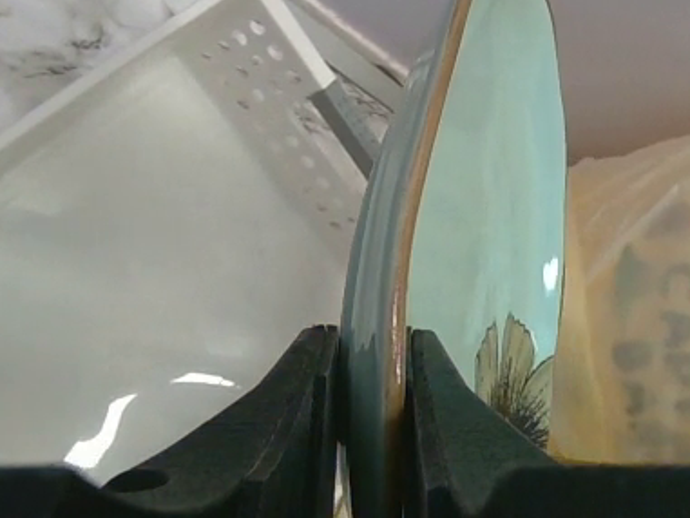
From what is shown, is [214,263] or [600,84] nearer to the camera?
[214,263]

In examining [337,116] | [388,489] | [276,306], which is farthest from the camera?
[276,306]

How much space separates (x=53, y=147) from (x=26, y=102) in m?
0.024

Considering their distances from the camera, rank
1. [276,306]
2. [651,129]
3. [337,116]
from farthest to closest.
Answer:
[651,129], [276,306], [337,116]

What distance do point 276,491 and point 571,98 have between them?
0.446m

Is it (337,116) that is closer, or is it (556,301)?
(556,301)

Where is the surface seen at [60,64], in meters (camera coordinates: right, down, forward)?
(-0.139, -0.096, 0.359)

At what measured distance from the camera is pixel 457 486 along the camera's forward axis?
68mm

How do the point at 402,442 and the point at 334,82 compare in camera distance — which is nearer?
the point at 402,442

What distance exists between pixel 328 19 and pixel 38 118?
0.711 ft

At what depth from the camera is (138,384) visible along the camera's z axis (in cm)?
36.6

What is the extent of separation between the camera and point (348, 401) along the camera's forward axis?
12.2 cm

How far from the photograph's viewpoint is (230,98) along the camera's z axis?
0.391 meters

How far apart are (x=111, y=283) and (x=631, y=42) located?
0.318 meters

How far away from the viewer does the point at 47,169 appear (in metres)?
0.349

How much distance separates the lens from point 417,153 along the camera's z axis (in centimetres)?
12.4

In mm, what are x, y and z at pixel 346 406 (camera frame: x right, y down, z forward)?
(0, 25, 123)

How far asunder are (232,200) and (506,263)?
230 millimetres

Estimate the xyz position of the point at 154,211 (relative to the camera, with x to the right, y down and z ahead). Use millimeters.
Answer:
(-98, -25, 379)

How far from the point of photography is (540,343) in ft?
0.738

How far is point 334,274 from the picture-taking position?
442mm

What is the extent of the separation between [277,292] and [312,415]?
0.322 m

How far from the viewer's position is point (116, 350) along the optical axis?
0.362m
